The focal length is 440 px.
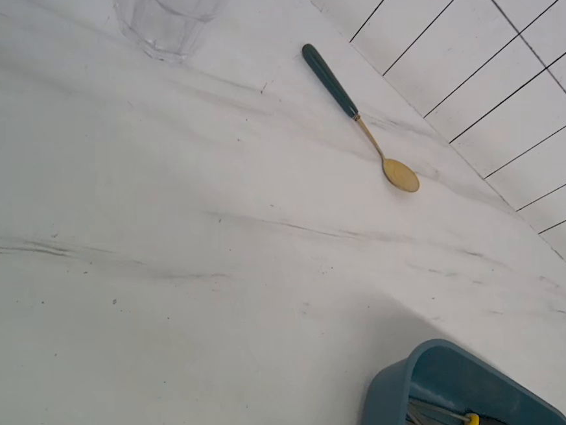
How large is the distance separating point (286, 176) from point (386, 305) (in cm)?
14.9

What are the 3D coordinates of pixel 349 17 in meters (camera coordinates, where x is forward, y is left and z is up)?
(0.560, -0.083, 0.213)

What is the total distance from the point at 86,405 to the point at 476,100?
538 millimetres

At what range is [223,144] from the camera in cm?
38.7

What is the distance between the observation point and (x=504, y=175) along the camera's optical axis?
616 mm

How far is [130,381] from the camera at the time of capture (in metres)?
0.267

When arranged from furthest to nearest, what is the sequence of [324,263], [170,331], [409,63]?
[409,63] → [324,263] → [170,331]

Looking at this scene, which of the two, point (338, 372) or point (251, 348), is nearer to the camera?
point (251, 348)

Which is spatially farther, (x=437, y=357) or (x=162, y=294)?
(x=437, y=357)

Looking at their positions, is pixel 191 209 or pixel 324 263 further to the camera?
pixel 324 263

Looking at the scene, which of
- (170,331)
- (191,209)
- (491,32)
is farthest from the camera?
(491,32)

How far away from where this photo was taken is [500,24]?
0.509 m

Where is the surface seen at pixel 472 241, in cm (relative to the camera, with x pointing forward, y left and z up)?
(53.5, -24.1, -3.6)

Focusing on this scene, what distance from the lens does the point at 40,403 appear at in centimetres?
24.0

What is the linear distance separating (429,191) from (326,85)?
168mm

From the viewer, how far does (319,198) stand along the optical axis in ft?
1.379

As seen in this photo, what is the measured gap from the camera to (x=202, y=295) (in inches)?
12.48

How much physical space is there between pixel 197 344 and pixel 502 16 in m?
0.467

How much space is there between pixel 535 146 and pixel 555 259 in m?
0.180

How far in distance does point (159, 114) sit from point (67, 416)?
0.216 m

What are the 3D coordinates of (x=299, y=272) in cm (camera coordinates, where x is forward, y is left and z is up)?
(37.1, -1.5, -5.0)

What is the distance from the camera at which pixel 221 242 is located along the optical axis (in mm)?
344

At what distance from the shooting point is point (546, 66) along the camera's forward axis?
516 millimetres
